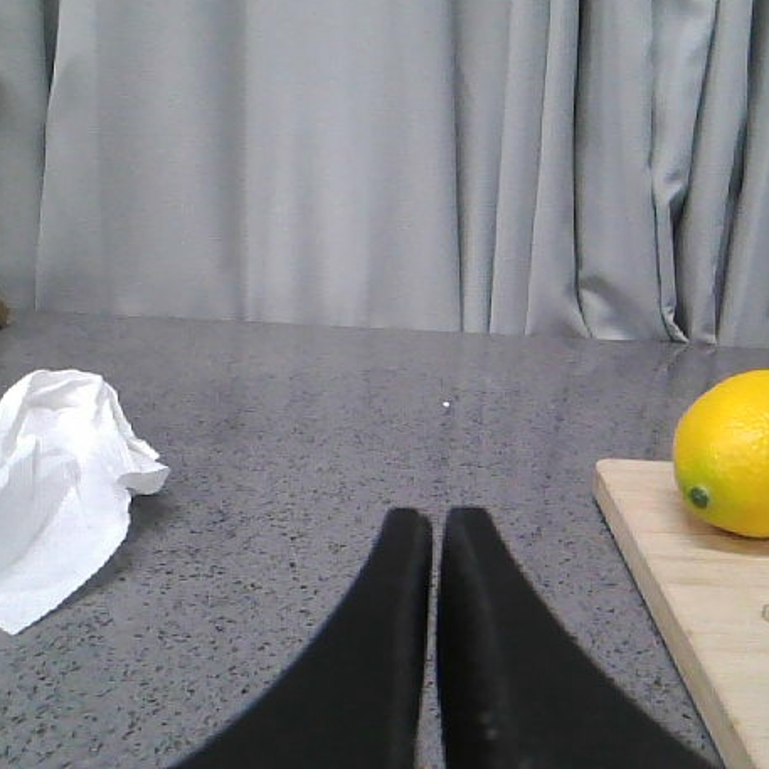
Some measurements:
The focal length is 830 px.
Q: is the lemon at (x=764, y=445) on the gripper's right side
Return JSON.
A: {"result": true}
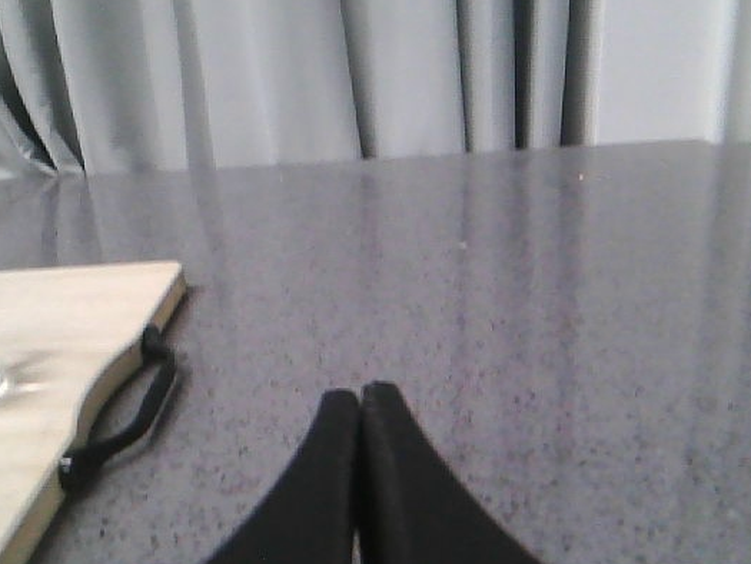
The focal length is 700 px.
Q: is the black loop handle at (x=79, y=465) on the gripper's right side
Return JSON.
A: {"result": false}
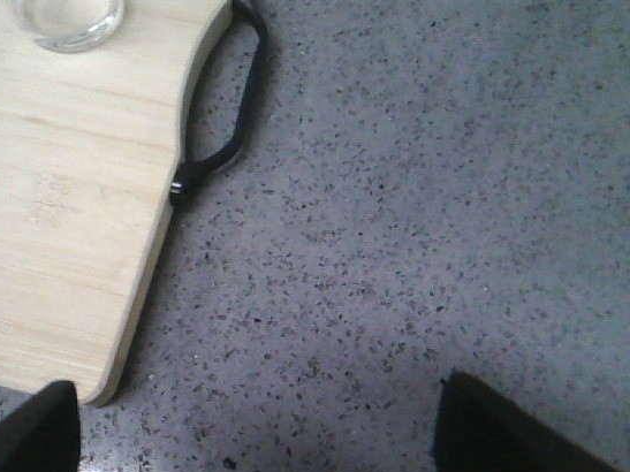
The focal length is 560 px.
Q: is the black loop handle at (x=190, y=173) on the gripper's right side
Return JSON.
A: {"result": false}
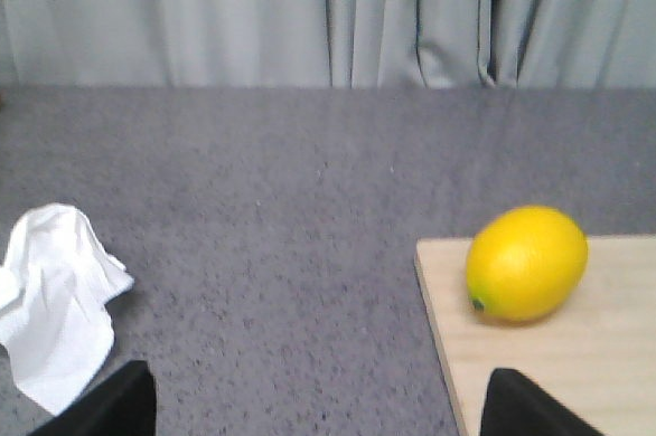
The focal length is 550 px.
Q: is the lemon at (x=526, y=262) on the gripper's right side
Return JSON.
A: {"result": true}
